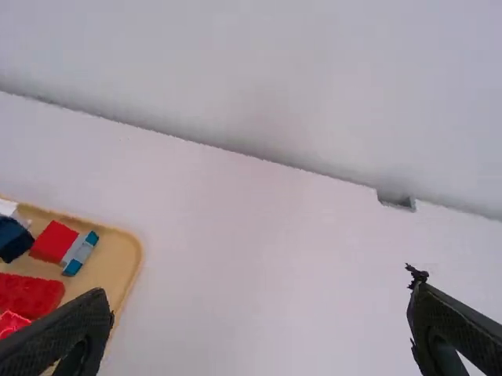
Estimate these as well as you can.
tool tip to the tan tray at x=118, y=254, distance please
A) 28.6 cm B) 17.5 cm
Answer: A
